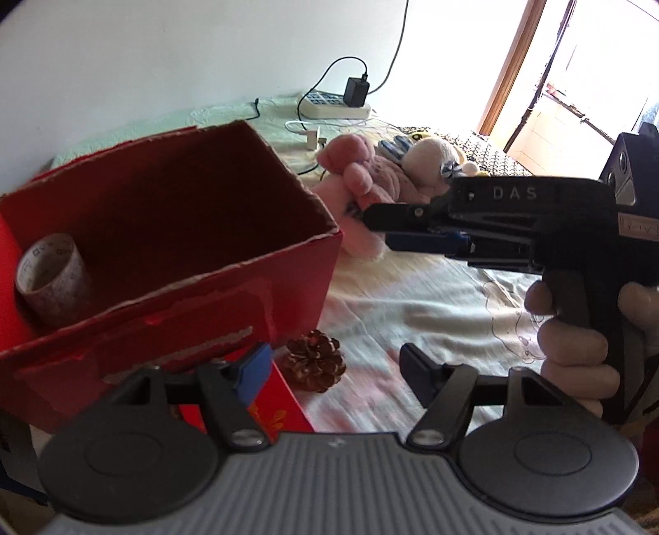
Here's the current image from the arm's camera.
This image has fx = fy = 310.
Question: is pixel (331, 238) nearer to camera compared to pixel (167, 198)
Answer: yes

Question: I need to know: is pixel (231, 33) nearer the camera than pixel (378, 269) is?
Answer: no

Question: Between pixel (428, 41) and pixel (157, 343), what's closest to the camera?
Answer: pixel (157, 343)

